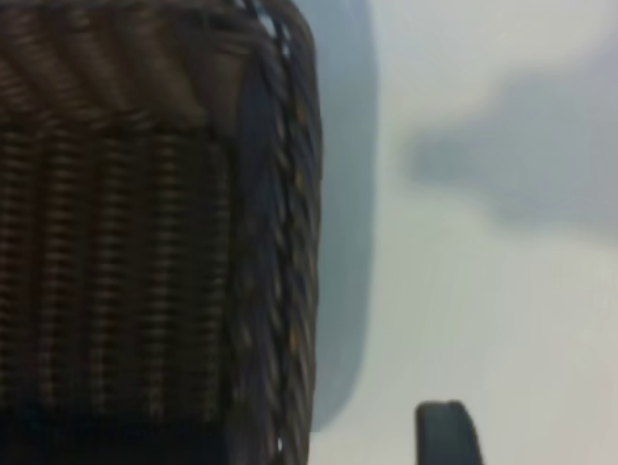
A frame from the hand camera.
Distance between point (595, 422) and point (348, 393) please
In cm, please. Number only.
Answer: 11
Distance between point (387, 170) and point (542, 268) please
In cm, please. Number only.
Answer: 9
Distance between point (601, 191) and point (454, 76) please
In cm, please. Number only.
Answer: 9
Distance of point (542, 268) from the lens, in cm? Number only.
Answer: 33
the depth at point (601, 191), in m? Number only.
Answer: 0.33
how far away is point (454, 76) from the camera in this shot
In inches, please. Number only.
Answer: 13
